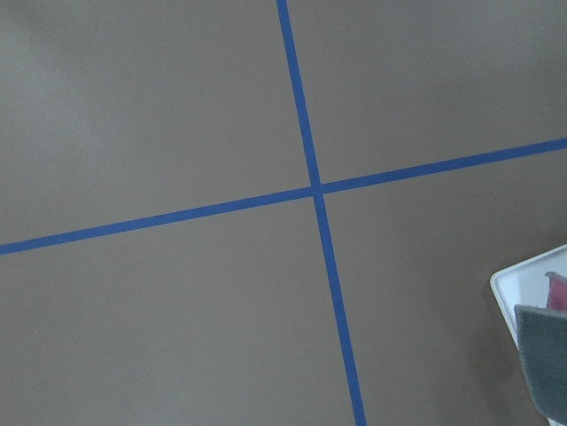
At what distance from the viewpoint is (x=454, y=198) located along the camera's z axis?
0.396m

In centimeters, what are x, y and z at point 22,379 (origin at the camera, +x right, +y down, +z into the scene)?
(-26.2, 16.4, 41.1)

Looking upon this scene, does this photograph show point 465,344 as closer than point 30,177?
Yes

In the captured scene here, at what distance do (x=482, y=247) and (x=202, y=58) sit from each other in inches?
13.09

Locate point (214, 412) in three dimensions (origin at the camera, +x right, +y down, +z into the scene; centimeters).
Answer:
(-6.7, 18.9, 39.7)

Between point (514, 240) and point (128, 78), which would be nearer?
point (514, 240)

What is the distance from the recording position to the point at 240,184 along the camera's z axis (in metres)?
0.409

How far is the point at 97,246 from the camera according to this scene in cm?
41.5

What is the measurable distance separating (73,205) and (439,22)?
16.13 inches

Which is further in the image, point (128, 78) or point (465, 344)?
point (128, 78)

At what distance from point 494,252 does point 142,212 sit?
34.5cm

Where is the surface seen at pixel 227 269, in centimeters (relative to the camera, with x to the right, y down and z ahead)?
(-5.6, 5.3, 40.5)

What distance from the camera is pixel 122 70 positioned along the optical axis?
0.424 meters

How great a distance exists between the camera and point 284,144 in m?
0.409

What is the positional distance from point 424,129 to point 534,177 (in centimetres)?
11.3

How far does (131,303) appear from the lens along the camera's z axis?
409 millimetres

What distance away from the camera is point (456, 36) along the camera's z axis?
0.405 meters

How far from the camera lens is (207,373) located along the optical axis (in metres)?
0.400

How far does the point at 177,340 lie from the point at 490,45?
1.380ft

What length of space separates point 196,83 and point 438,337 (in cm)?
34.3

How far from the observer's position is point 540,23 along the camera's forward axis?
1.315ft
